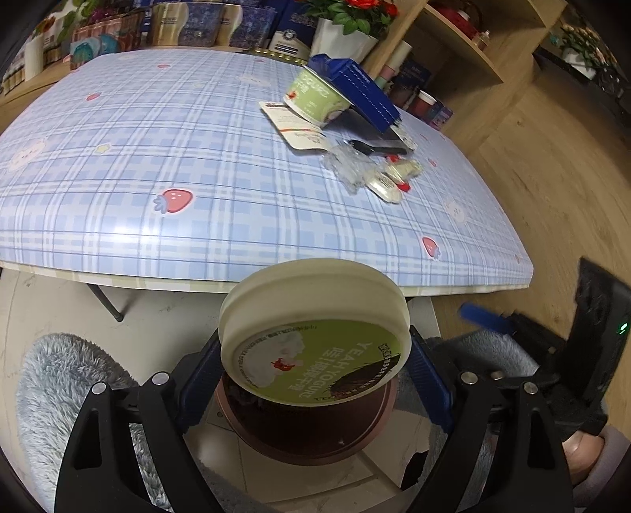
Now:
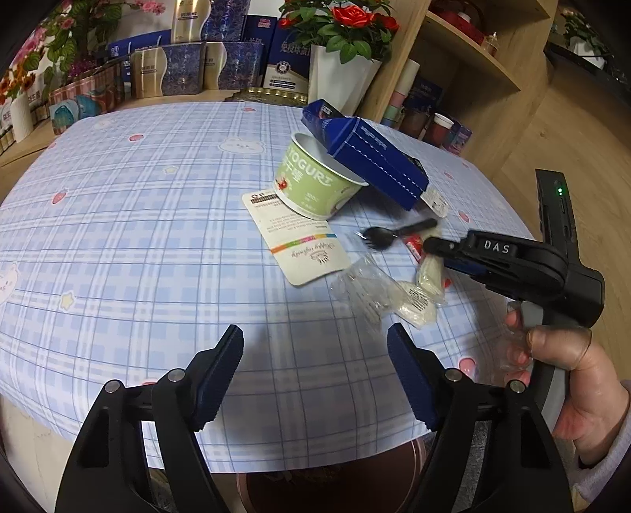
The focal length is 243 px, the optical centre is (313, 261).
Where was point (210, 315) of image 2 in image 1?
[230, 157]
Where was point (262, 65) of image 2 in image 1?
[271, 30]
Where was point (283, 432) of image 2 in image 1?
[280, 234]
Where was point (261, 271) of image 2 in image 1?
[270, 143]
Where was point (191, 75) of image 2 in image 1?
[207, 30]
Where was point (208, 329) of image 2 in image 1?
[229, 164]
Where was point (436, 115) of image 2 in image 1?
[421, 92]
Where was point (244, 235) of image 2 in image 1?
[258, 124]
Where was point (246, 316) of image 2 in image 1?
[258, 162]
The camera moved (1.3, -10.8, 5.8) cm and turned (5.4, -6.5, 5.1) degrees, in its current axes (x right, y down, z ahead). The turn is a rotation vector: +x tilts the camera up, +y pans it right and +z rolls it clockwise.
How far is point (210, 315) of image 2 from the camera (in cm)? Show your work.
Match in image 1: (230, 157)
Lens distortion: too large to triangulate
Depth by eye: about 15.7 cm
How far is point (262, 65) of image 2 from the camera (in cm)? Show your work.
Match in image 1: (271, 30)
Lens distortion: too large to triangulate
Depth by eye: about 54.6 cm
